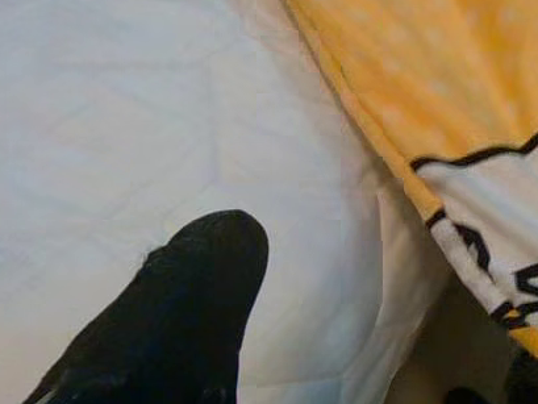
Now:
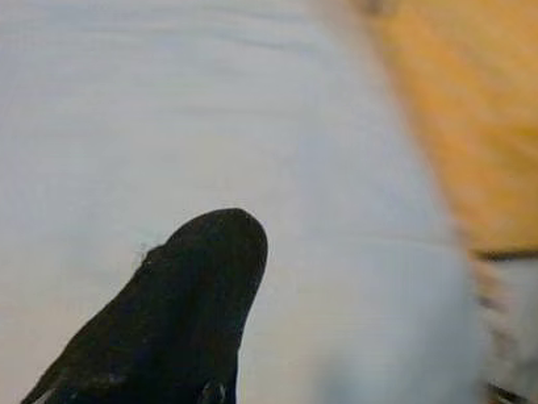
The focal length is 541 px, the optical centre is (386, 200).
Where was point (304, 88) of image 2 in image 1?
[194, 39]
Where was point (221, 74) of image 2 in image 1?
[102, 26]
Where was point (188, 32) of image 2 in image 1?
out of view
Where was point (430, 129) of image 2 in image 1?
[327, 75]
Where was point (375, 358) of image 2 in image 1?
[281, 306]
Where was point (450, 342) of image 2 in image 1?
[359, 286]
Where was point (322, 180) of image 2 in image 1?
[217, 132]
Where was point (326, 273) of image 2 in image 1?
hidden
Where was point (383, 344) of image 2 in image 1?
[289, 291]
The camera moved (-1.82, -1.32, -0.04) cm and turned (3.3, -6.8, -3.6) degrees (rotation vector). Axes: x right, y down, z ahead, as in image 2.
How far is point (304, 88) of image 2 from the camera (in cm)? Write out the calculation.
Match in image 1: (194, 39)
Lens distortion: small
Without the rotation = (194, 39) rotated by (-3.3, 6.8, 3.6) degrees = (275, 68)
Shift in x = 275 - 304 = -29 px
Pixels from centre = 275 - 386 = -111 px
Depth = (focal length * move right - pixels from centre * move ahead) / shift = (541 * (-1.82) - (-111) * (-0.04)) / (-29) = (-984.62 - 4.44) / (-29) = -989.06 / (-29) = 34.1 cm
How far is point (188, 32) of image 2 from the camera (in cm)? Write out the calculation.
Match in image 1: out of view, so can't triangulate
Estimated depth: about 36.0 cm
